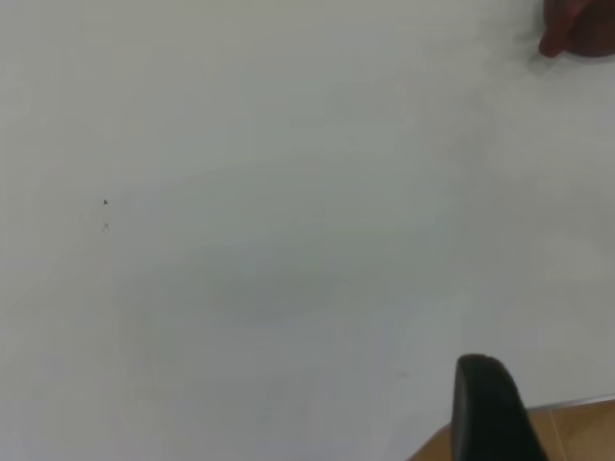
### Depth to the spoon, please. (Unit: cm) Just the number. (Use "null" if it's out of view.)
null

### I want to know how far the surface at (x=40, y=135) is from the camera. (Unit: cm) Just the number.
56.8

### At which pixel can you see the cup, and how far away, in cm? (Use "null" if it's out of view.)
(x=606, y=19), 54.9 centimeters

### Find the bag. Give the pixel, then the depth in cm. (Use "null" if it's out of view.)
null

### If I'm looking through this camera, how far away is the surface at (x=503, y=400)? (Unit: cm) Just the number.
10.4

